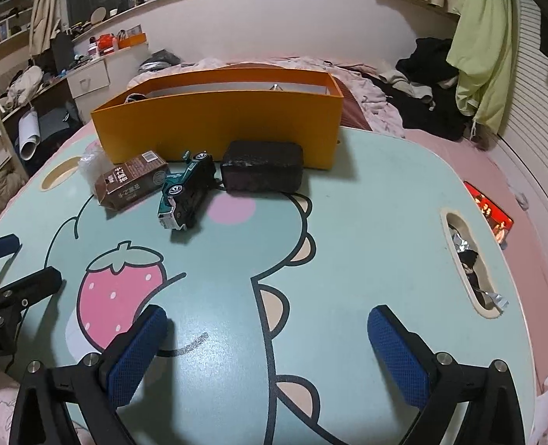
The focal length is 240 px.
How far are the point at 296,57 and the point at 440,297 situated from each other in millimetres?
1344

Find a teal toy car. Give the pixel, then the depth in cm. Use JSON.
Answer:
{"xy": [186, 189], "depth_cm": 14.2}

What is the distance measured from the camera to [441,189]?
192 mm

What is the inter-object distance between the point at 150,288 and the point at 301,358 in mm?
88

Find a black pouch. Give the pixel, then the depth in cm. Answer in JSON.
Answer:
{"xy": [264, 166], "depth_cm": 15.9}

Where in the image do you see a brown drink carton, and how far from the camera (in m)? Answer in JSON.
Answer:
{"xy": [132, 181], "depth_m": 0.160}

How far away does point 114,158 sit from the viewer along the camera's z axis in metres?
0.206

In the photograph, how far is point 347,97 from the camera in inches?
11.72

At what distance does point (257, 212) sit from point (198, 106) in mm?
96

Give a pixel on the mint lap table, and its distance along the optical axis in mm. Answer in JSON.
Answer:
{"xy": [365, 232], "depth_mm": 151}

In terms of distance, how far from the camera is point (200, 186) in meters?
0.160

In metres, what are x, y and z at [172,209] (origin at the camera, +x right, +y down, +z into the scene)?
(-0.059, -0.008, 0.131)

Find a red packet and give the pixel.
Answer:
(489, 212)

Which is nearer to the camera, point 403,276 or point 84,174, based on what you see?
point 403,276

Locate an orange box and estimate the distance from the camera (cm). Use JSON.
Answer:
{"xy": [221, 123], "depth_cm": 17.3}

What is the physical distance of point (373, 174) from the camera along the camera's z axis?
200 mm

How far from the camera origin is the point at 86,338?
90 millimetres

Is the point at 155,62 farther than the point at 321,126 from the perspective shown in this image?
Yes

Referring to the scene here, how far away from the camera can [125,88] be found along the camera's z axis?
40.07 inches

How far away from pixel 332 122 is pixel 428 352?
0.514 feet

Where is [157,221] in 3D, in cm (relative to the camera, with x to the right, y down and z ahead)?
(-8.1, -0.2, 15.4)

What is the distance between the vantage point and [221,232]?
0.485ft

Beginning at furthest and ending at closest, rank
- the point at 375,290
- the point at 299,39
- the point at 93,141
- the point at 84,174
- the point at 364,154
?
the point at 299,39
the point at 93,141
the point at 364,154
the point at 84,174
the point at 375,290
